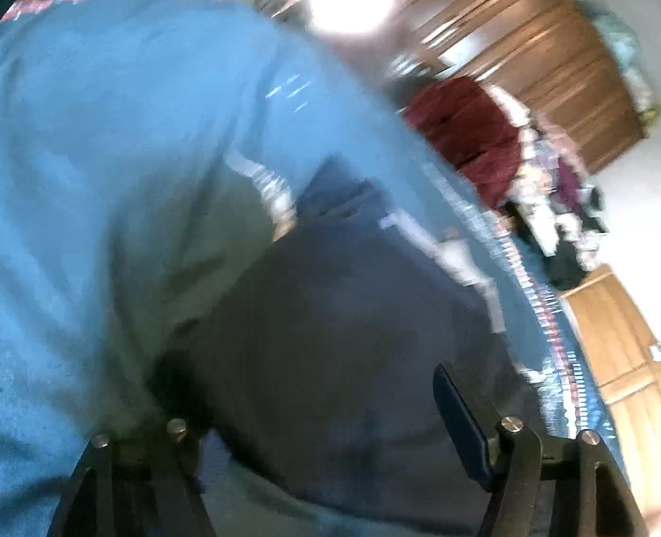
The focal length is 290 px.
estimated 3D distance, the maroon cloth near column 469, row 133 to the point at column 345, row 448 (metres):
1.514
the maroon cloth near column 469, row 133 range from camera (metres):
1.239
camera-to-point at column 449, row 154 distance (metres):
1.313
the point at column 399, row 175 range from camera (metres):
0.416
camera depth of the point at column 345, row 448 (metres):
0.116
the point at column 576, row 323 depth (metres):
1.138
